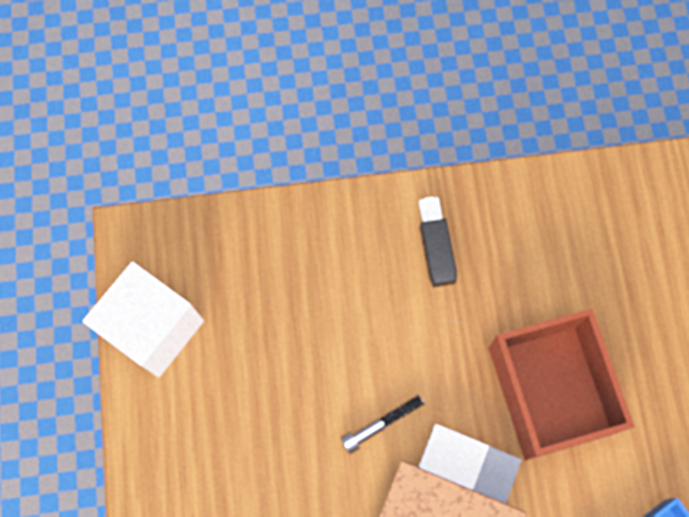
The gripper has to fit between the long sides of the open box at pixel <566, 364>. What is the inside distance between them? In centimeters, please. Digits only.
5
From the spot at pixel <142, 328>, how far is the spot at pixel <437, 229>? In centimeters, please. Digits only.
18
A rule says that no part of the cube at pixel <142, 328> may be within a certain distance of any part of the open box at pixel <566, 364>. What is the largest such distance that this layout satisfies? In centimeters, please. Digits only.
17
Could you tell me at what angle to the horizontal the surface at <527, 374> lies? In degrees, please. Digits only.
0
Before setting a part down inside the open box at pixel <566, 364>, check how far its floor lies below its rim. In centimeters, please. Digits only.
4
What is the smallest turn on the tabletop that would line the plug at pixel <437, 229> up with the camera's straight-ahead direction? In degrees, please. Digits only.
4
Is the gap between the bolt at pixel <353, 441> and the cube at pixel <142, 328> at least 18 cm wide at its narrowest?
no
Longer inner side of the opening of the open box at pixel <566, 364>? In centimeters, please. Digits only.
6
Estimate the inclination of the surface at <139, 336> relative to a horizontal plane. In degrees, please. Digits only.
0
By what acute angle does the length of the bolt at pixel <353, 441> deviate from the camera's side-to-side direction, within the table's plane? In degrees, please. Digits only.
30
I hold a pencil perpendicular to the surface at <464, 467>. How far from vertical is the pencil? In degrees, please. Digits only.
0
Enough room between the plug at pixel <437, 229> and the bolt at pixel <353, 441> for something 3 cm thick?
yes
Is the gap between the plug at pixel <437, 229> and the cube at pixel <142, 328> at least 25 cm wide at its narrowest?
no
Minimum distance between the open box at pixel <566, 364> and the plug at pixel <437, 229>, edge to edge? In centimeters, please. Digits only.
4
